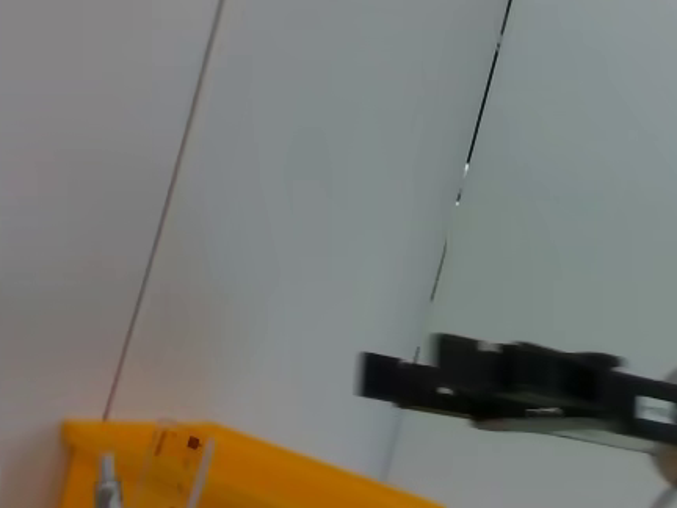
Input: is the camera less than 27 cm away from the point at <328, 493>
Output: no
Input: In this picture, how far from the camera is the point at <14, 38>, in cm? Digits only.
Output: 46.3
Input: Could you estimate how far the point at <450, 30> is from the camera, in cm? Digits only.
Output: 83.5
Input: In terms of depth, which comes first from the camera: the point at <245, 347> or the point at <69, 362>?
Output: point at <69, 362>
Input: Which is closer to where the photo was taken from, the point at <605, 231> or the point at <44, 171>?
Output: point at <44, 171>
